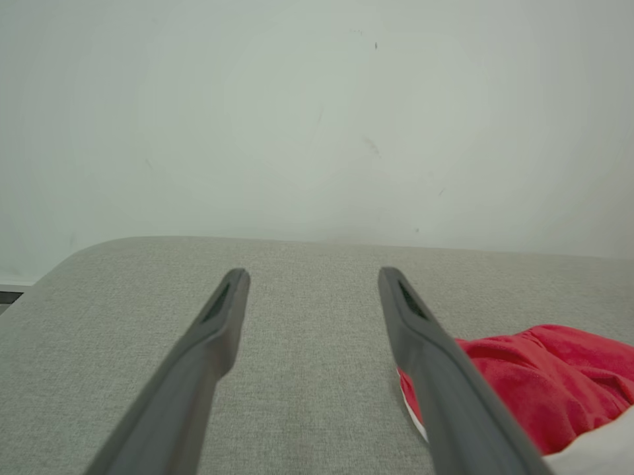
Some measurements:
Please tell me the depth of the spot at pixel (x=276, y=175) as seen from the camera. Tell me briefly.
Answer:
I'd say 65.0 centimeters.
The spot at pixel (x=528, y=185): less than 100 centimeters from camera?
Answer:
Yep.
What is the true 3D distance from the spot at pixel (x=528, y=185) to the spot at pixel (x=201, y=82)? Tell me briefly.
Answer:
Best guess: 67.4 centimeters.
